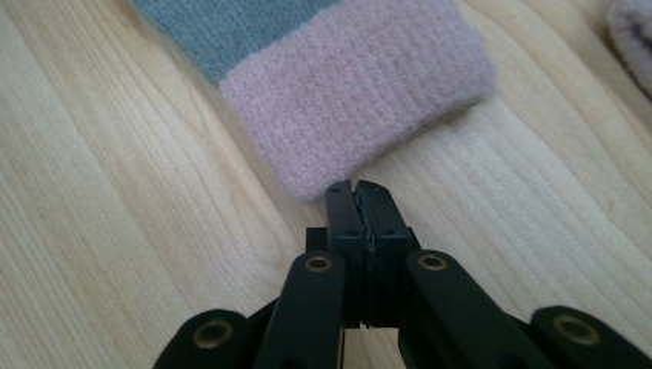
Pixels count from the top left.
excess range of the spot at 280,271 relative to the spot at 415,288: 5 cm
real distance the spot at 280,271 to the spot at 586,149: 12 cm
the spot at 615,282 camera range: 11 cm
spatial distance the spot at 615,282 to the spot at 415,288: 9 cm
